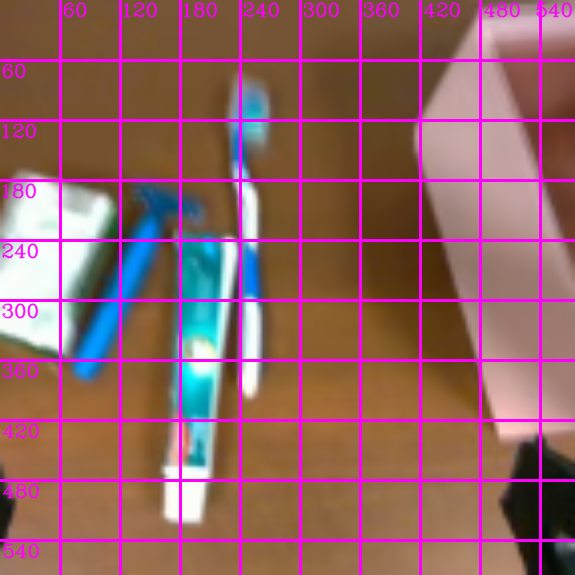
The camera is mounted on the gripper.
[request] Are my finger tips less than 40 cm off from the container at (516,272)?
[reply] Yes
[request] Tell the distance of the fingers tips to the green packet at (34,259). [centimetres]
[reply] 19.8 cm
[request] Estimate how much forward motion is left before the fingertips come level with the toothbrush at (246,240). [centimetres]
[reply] 20.0 cm
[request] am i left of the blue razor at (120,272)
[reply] No
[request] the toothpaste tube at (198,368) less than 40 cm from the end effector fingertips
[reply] Yes
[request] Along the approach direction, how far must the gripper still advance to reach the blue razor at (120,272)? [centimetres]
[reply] 17.8 cm
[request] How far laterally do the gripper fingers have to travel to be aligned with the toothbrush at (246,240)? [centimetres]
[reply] Left by 0.8 cm
